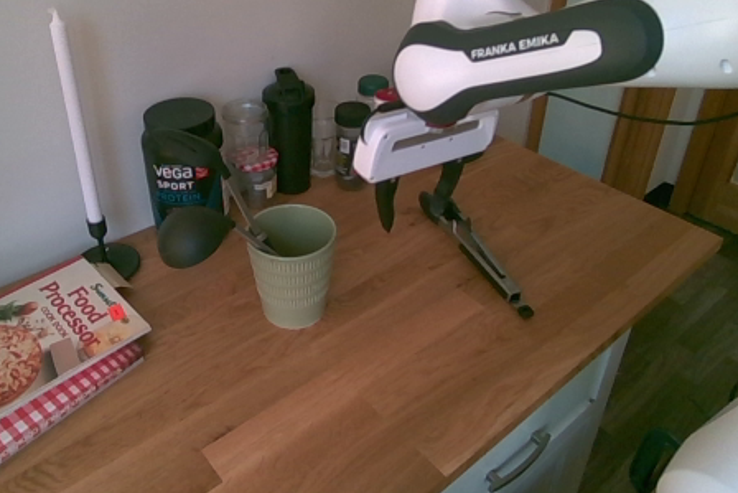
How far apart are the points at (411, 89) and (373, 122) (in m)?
0.134
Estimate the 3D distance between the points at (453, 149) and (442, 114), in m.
0.223
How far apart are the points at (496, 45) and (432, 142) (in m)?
0.261
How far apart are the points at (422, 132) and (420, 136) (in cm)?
0.5
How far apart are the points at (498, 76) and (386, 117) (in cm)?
21.5
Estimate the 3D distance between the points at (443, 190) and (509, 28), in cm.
36.9
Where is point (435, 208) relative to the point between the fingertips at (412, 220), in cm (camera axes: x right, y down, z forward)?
3.4, -1.5, 1.5
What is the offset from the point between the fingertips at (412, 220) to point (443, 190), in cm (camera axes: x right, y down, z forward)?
4.0, -4.1, -1.0
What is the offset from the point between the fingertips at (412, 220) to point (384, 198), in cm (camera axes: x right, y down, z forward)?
-4.6, -3.2, -5.6
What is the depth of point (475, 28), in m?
0.608
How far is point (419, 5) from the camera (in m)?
0.707
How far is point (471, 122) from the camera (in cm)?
81.2
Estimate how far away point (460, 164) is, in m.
0.850
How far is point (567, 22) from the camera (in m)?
0.491
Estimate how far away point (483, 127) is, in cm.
82.4
